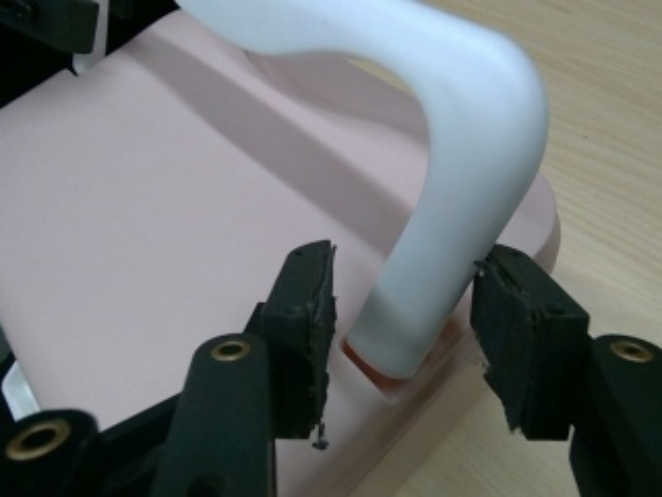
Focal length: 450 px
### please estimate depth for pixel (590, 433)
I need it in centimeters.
Roughly 6.6 cm.

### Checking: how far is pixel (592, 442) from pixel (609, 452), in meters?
Somewhere around 0.004 m.

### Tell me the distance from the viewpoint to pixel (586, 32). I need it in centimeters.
Its depth is about 36.7 cm.

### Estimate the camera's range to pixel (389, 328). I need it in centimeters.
Its depth is about 9.6 cm.

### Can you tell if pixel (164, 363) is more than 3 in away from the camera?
Yes

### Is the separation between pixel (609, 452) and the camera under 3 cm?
No

